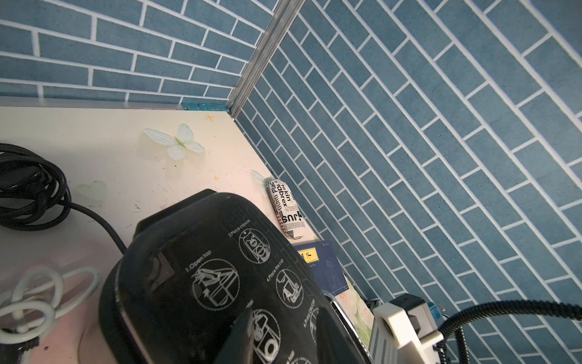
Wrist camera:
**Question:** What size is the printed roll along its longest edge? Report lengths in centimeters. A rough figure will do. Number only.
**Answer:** 15

